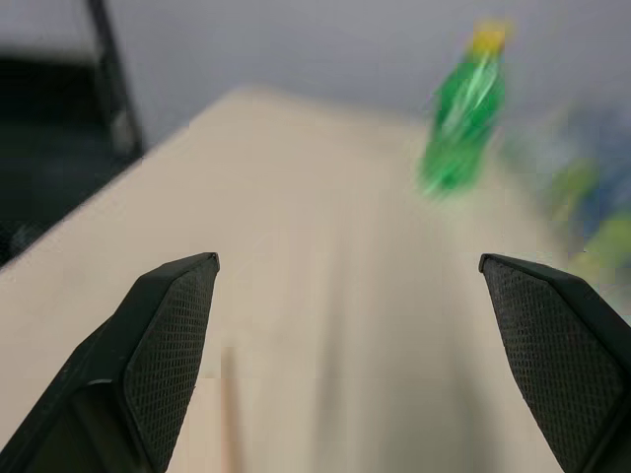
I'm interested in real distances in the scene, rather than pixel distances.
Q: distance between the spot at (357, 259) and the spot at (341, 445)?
16 centimetres.
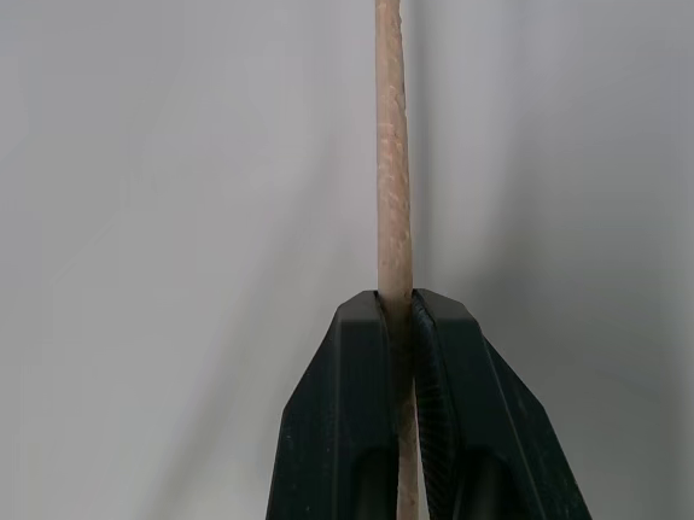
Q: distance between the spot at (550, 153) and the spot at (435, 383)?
9 centimetres.
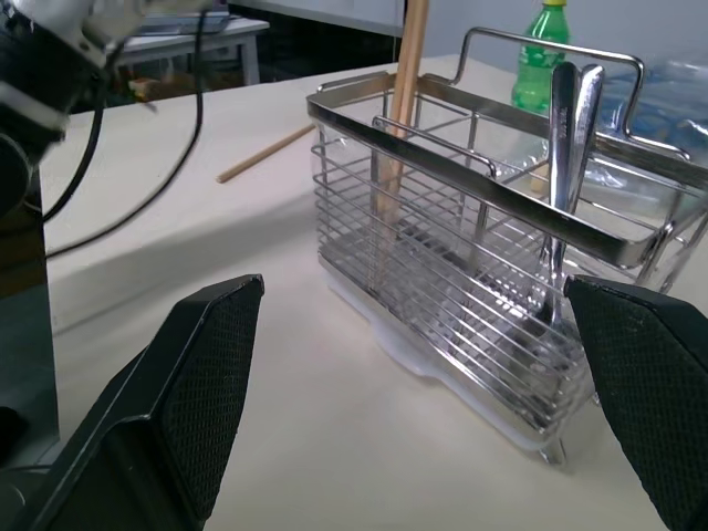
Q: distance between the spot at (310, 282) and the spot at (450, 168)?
18 centimetres.
